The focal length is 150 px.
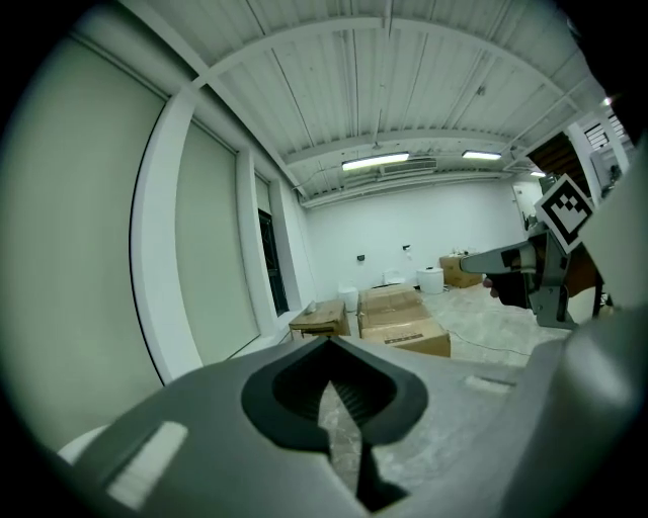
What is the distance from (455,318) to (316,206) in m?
3.425

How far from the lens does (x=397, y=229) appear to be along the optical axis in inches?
123.88

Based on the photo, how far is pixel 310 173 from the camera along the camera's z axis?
107.53 inches

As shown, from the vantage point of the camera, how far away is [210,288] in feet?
3.355

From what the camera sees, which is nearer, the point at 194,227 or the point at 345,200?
the point at 194,227

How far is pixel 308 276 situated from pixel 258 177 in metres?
1.866

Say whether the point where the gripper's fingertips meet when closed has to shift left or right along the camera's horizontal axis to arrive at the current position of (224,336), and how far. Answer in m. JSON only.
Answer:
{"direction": "left", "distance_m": 0.803}

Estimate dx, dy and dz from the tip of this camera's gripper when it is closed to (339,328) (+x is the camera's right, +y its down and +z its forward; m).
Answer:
(0.114, 0.511, 1.108)

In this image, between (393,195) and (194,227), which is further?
(393,195)

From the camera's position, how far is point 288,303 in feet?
7.327

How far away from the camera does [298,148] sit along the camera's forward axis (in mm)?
2069

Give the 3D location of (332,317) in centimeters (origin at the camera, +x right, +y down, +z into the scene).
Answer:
(6.8, 51.2, 134.6)

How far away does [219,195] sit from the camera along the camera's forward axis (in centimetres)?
127.7

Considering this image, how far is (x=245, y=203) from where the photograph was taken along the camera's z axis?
151.9cm

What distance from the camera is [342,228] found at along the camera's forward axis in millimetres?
3402

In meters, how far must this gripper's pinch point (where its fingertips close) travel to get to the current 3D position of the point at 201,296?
1.242

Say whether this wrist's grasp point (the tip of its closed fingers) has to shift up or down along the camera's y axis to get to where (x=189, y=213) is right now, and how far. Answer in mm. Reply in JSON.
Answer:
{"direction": "up", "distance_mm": 419}

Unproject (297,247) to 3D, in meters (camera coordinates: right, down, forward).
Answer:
(-0.476, -0.234, 2.582)

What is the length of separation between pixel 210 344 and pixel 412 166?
3910 millimetres

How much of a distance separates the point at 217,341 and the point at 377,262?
3.047 metres

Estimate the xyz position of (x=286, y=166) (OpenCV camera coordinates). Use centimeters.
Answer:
(-62.8, -152.8, 220.3)

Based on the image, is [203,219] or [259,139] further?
[259,139]

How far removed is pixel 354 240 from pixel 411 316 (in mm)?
2429

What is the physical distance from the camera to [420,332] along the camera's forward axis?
2.807 ft

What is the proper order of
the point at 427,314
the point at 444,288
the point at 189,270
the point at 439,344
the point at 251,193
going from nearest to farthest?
the point at 439,344 → the point at 189,270 → the point at 427,314 → the point at 251,193 → the point at 444,288

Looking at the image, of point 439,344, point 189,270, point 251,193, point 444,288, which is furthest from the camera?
point 444,288

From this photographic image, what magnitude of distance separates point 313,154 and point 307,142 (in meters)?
0.209
